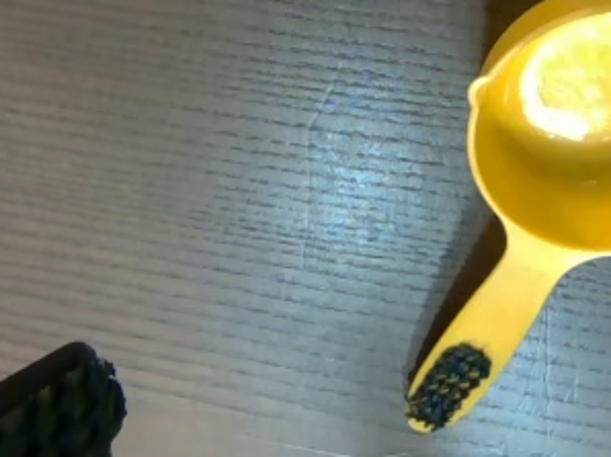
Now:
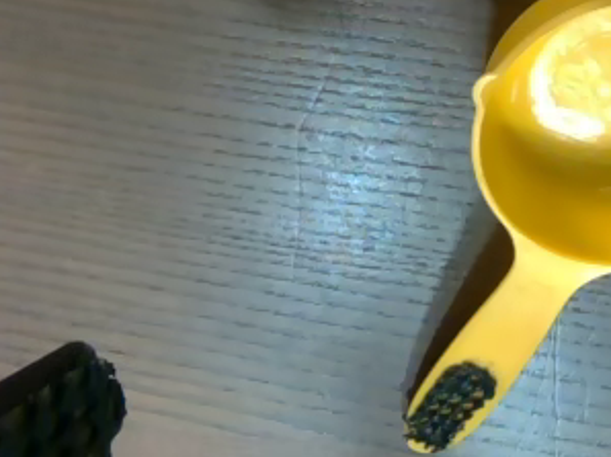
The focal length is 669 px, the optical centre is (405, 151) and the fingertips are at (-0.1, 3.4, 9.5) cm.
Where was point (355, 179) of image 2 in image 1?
[361, 174]
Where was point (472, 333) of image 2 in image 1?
[468, 316]
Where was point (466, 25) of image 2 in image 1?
[463, 33]
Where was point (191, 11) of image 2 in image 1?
[212, 20]
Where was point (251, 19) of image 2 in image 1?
[266, 27]
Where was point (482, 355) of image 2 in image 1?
[478, 337]
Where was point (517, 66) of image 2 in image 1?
[509, 71]
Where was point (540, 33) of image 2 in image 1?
[528, 41]
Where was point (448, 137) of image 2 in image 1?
[446, 135]
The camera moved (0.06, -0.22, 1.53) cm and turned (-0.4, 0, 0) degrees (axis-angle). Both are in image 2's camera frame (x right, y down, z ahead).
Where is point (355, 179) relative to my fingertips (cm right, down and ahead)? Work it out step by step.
Match in image 1: (361, 174)
Lens distortion: small
With the camera's turn undone = (361, 174) rotated by (0.4, 0, 0) degrees = (361, 169)
Shift in y = 169 - 179 = -10 px
Pixels from centre = 169 - 151 = 18 px
Depth = (focal length · move down - pixels from centre · move ahead) / shift = (669 · (-0.22) - 18 · 1.53) / (-10) = (-147.18 - 27.54) / (-10) = -174.72 / (-10) = 17.5 cm
Right of the camera = (x - centre x) · depth / focal length = (355 - 405) · 17.5 / 669 = -1.3 cm
Down from the camera = (y - centre y) · depth / focal length = (179 - 151) · 17.5 / 669 = 0.7 cm
From the fingertips = (right, down, depth) - fingertips = (-1.3, 0.7, 17.5) - (-0.1, 3.4, 9.5) = (-1.2, -2.7, 8.0) cm
Is that point where the fingertips would close? no
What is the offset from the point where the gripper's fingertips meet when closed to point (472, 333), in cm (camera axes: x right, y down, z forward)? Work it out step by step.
Match in image 1: (468, 316)
Lens distortion: small
With the camera's turn undone = (468, 316) rotated by (0.4, 0, 0) degrees = (468, 311)
Shift in y = 311 - 333 = -22 px
Pixels from centre = 311 - 151 = 160 px
Depth = (focal length · move down - pixels from centre · move ahead) / shift = (669 · (-0.22) - 160 · 1.53) / (-22) = (-147.18 - 244.8) / (-22) = -391.98 / (-22) = 17.8 cm
Right of the camera = (x - centre x) · depth / focal length = (472 - 405) · 17.8 / 669 = 1.8 cm
Down from the camera = (y - centre y) · depth / focal length = (333 - 151) · 17.8 / 669 = 4.8 cm
From the fingertips = (right, down, depth) - fingertips = (1.8, 4.8, 17.8) - (-0.1, 3.4, 9.5) = (1.9, 1.4, 8.3) cm
Is that point where the fingertips would close? no
